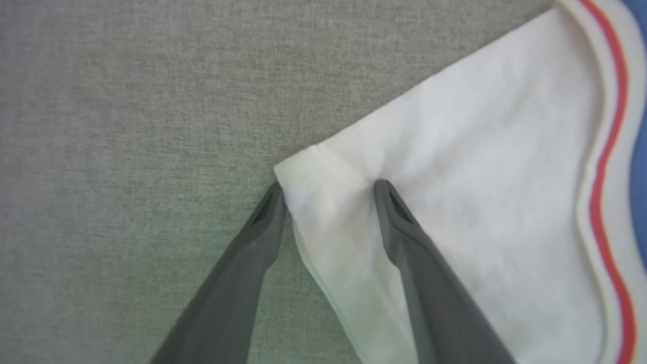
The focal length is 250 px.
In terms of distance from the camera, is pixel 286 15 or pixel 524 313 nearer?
pixel 286 15

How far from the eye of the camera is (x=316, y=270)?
10.2cm

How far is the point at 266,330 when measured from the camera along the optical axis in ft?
0.349

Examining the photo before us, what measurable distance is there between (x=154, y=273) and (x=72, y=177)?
0.050m

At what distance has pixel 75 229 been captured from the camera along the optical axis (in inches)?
3.86

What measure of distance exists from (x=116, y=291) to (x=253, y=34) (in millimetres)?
117

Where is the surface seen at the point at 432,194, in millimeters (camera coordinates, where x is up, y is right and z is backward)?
(-5, 43, -100)

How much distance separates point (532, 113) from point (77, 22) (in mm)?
173

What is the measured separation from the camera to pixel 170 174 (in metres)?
0.094

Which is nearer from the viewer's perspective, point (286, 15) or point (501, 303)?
point (286, 15)

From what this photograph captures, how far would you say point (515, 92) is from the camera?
0.289ft

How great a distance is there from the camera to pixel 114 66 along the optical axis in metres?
0.088

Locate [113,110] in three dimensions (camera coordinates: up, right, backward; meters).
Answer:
(0.027, -0.079, -0.090)

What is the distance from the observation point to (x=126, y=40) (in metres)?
0.086

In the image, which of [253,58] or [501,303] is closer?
[253,58]

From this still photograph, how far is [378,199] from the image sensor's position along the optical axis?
94 mm

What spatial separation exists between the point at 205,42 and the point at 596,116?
148 millimetres

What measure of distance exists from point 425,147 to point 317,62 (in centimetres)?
5.1

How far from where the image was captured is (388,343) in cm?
10.7

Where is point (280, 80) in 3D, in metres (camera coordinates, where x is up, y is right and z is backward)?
(0.036, -0.016, -0.088)

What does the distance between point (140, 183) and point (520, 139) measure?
145 millimetres
